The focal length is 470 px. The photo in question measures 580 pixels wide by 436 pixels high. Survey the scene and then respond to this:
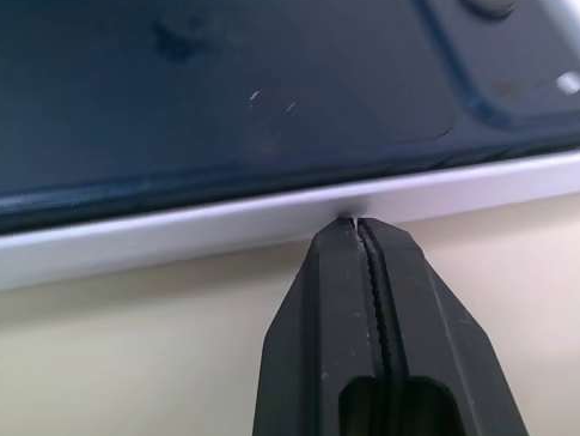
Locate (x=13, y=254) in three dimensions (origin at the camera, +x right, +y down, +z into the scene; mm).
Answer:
(-48, 6, 84)

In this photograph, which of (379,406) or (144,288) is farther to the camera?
(144,288)

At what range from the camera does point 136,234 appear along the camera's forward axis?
0.09 meters

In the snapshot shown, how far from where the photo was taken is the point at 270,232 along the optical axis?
9.5cm

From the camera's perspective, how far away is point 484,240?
113 mm

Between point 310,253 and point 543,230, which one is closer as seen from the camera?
point 310,253

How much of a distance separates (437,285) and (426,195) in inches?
1.42

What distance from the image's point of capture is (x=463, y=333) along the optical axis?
63 mm

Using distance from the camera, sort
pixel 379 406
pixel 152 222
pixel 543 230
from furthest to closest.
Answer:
pixel 543 230
pixel 152 222
pixel 379 406

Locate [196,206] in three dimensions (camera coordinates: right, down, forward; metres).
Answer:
(-0.017, -0.002, 0.087)

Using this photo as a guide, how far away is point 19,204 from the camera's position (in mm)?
81

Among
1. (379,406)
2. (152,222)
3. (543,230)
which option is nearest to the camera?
(379,406)

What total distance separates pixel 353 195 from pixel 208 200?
2.7 cm

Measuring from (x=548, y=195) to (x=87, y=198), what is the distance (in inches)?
4.15

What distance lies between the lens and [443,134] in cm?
10.3

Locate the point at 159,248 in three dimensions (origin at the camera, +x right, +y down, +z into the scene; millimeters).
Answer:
(-25, 6, 92)

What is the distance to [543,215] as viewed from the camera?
118 millimetres

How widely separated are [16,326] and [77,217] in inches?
1.01

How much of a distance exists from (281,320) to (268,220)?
0.092 feet

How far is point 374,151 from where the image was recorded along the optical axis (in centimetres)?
9.5

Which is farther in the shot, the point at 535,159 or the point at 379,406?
the point at 535,159

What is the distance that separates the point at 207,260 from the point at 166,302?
0.01m

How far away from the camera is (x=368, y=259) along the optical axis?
7.6 cm
